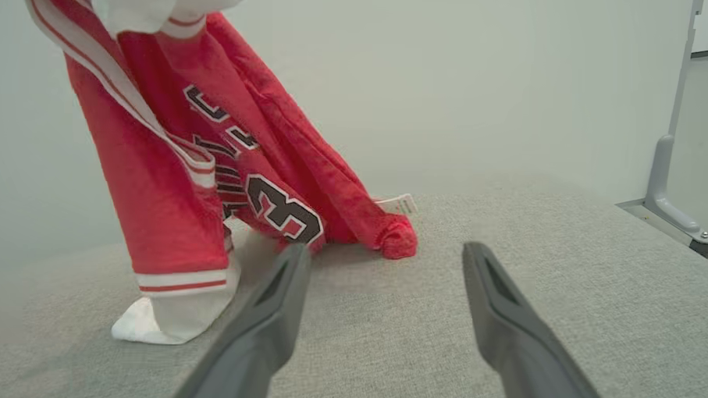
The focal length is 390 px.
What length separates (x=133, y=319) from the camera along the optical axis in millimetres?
324

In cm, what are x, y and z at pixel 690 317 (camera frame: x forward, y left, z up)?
(24.9, -23.6, -8.3)

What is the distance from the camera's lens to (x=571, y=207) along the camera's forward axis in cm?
41.3

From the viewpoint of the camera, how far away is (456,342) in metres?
0.26

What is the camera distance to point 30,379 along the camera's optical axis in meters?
0.29

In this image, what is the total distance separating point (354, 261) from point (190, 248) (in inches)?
5.78

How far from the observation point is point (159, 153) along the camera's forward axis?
0.881 feet

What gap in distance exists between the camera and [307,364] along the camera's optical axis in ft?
0.86

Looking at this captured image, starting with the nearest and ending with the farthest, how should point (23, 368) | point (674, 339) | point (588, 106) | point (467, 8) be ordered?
point (674, 339)
point (23, 368)
point (467, 8)
point (588, 106)

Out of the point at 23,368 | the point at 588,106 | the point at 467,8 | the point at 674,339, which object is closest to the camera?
the point at 674,339

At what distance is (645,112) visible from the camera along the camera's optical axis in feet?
2.79

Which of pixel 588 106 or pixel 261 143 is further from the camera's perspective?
pixel 588 106

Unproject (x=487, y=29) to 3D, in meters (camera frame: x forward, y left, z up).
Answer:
(0.759, -0.261, 0.331)

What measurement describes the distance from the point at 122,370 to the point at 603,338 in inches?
13.51

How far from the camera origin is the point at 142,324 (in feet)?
1.04

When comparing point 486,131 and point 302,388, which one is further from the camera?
point 486,131

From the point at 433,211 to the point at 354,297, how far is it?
0.17m

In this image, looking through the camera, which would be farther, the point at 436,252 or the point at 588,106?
the point at 588,106

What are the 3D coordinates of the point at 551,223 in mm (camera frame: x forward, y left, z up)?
(383, -202, -25)

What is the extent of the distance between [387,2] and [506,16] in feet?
0.77

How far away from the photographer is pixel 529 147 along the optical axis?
33.92 inches

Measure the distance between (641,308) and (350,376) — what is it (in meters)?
0.21

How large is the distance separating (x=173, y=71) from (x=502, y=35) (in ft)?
2.25
